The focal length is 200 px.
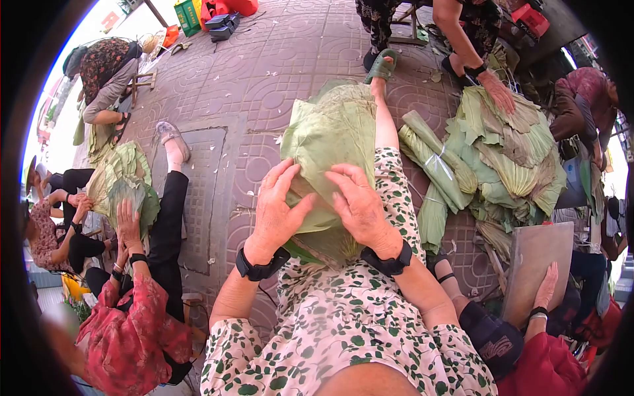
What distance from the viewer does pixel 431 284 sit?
0.309m

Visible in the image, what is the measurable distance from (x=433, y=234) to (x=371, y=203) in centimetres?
43.9

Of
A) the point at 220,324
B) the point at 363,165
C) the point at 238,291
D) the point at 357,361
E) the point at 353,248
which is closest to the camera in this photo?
the point at 357,361

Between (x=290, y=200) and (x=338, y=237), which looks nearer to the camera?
(x=290, y=200)

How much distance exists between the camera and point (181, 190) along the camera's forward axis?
655 millimetres

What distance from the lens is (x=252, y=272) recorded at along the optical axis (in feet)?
0.969

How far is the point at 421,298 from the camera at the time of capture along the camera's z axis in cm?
30.7

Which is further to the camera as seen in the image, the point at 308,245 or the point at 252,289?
the point at 308,245

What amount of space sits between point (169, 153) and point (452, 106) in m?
1.307

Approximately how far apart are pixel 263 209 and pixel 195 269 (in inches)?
27.19

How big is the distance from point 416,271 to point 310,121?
1.038ft

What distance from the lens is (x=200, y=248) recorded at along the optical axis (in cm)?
71.7

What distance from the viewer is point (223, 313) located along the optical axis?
0.285 meters

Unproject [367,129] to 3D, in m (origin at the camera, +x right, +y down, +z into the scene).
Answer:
(0.064, -0.141, 0.346)

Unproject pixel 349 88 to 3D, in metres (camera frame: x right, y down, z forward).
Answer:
(0.032, -0.212, 0.319)

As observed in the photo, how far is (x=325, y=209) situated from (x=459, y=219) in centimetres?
64.8

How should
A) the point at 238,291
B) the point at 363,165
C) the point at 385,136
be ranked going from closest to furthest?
the point at 238,291
the point at 363,165
the point at 385,136

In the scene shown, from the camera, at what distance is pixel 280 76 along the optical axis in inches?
30.89

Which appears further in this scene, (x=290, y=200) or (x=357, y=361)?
(x=290, y=200)

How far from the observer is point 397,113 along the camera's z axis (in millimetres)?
746

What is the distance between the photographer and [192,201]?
735mm

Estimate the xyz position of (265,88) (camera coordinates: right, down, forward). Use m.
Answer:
(-0.301, -0.542, 0.777)

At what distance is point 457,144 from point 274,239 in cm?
76.2
